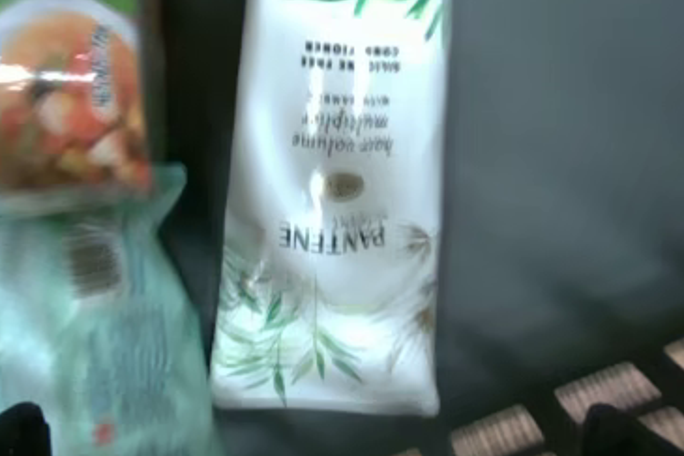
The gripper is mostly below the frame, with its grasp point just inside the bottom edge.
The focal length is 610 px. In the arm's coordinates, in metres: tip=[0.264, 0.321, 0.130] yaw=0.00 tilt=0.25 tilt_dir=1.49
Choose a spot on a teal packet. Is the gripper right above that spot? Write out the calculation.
Teal packet: pixel (66, 331)
Spot straight below the gripper: (294, 258)
Error right in the picture ≈ -0.065 m
Error up in the picture ≈ -0.014 m
Picture right, in the arm's axes = (cos(yaw), sin(yaw)) = (cos(0.00), sin(0.00)) = (1.000, 0.000)
Picture up, in the arm's axes = (-sin(yaw), cos(yaw)) = (0.000, 1.000)
Move = error right · picture right + error up · picture up = -0.065 · (1.000, 0.000) + (-0.014) · (0.000, 1.000) = (-0.065, -0.014) m
Goal = tip + move = (0.264, 0.321) + (-0.065, -0.014) = (0.199, 0.307) m
Distance to move = √((-0.065)² + (-0.014)²) = 0.066 m
Lined up (within 0.02 m)? 0.066 ≥ 0.02, so no
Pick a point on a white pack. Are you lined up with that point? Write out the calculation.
White pack: pixel (325, 336)
Spot straight below the gripper: (294, 258)
Error right in the picture ≈ 0.010 m
Error up in the picture ≈ -0.021 m
Picture right, in the arm's axes = (cos(yaw), sin(yaw)) = (cos(0.00), sin(0.00)) = (1.000, 0.000)
Picture up, in the arm's axes = (-sin(yaw), cos(yaw)) = (0.000, 1.000)
Move = error right · picture right + error up · picture up = 0.010 · (1.000, 0.000) + (-0.021) · (0.000, 1.000) = (0.010, -0.021) m
Goal = tip + move = (0.264, 0.321) + (0.010, -0.021) = (0.274, 0.300) m
Distance to move = √(0.010² + (-0.021)²) = 0.023 m
Lined up (within 0.02 m)? 0.023 ≥ 0.02, so no
